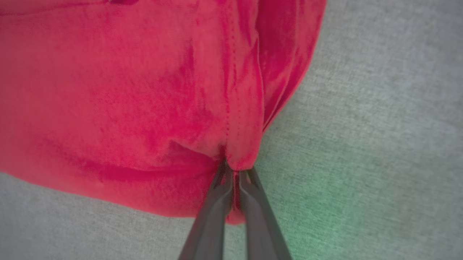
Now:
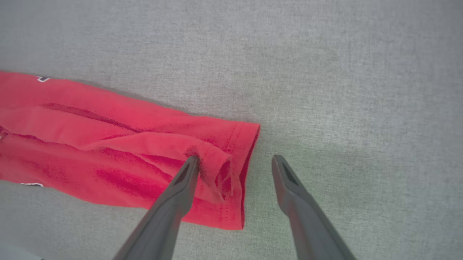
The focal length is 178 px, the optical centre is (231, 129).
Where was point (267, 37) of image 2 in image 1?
[364, 76]
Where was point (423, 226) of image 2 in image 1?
out of view
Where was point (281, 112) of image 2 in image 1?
[354, 219]
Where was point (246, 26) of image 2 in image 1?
[328, 42]
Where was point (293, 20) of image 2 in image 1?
[421, 50]
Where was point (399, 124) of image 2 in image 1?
out of view
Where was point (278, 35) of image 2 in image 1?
[386, 76]
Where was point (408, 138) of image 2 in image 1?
out of view
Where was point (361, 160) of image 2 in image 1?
out of view
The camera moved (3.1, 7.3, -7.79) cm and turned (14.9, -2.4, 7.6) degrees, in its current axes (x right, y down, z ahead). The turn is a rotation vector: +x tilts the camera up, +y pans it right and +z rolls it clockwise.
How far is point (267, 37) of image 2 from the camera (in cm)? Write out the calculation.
In image 1: (364, 76)
Lens distortion: small
Without the rotation = (364, 76) rotated by (-14.9, 2.4, -7.6) degrees = (363, 106)
Disparity in x = 363 - 267 = 96 px
Pixels from centre = 363 - 231 = 132 px
Depth = (focal length * move right - pixels from centre * move ahead) / disparity = (178 * 3.1 - 132 * (-7.79)) / 96 = (551.8 - (-1028.28)) / 96 = 1580.08 / 96 = 16.5 cm
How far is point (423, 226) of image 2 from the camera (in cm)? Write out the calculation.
In image 1: out of view, so can't triangulate
Depth by eye ≈ 12.3 cm
